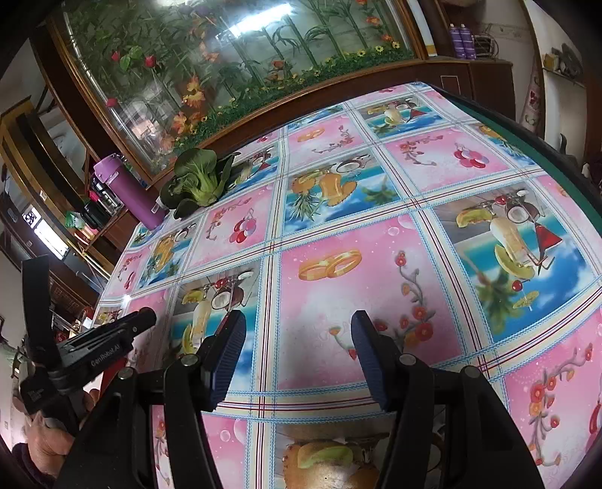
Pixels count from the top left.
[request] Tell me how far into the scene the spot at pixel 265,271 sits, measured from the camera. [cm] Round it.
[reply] That's 22 centimetres.
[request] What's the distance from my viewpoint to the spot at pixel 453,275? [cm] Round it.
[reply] Approximately 13 centimetres.
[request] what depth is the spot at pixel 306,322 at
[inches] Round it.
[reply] About 6 inches.
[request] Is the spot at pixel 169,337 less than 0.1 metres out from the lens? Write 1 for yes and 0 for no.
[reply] 0
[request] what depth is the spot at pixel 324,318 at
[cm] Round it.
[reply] About 16 centimetres.
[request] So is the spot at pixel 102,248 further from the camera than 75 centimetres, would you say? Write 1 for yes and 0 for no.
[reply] 1
